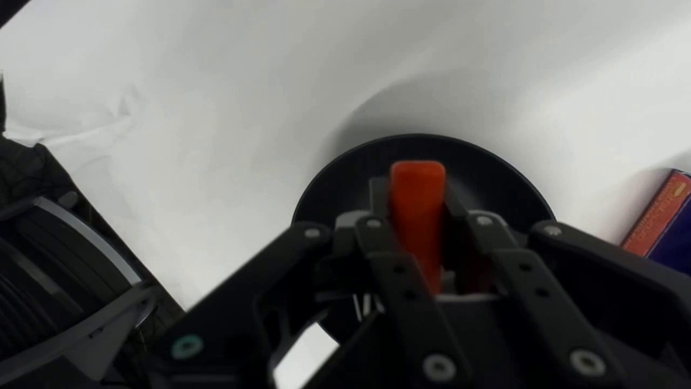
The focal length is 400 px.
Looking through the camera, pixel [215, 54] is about 33 centimetres away.
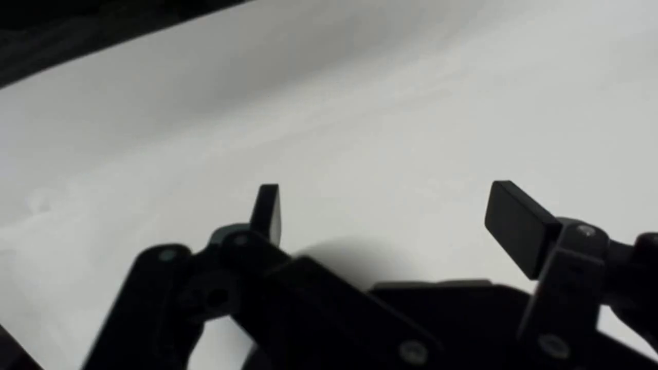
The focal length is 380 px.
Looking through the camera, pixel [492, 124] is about 31 centimetres away.
